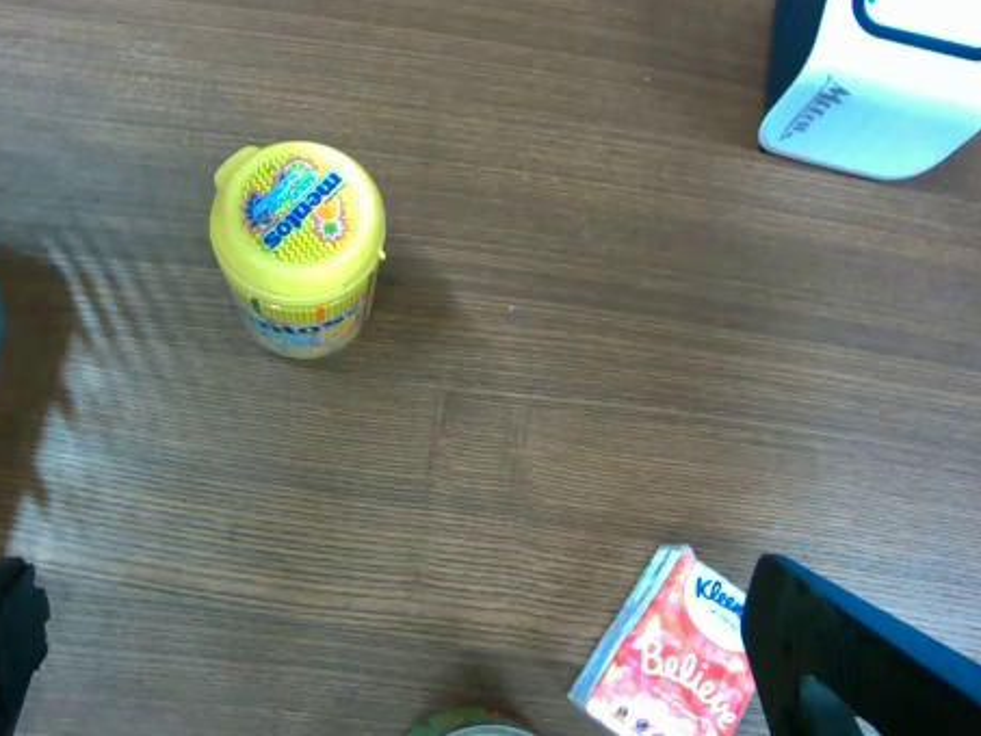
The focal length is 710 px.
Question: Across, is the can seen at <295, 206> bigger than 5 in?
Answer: no

